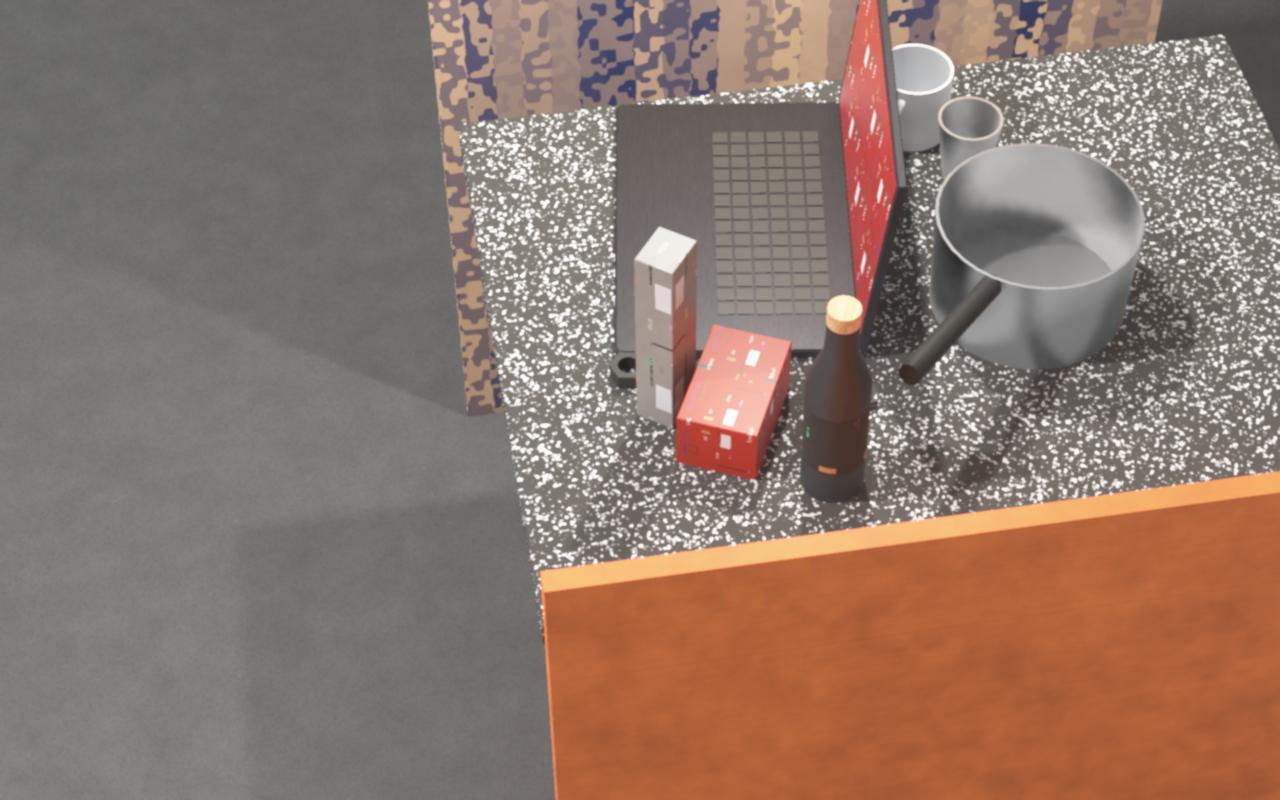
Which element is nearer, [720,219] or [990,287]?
[990,287]

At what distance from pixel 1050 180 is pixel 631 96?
0.633 metres

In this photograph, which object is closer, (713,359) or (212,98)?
(713,359)

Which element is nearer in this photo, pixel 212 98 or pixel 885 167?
pixel 885 167

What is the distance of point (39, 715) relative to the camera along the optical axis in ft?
9.747

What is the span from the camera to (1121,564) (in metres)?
1.957

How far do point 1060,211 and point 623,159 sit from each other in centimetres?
45.4

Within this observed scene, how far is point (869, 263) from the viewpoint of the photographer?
2346 mm

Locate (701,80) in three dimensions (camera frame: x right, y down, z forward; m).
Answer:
(0.073, -0.378, 2.897)

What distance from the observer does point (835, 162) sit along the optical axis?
100.51 inches

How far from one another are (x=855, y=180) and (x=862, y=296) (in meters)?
0.148

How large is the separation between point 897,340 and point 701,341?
19.3 cm

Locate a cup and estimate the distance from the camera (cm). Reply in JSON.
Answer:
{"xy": [967, 130], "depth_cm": 254.3}

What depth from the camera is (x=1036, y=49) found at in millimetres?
2947

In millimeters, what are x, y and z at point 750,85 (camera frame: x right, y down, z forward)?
(131, -374, 2916)

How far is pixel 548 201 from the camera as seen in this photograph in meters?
2.536

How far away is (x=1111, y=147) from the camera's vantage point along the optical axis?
2581 millimetres

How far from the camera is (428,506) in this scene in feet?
10.429
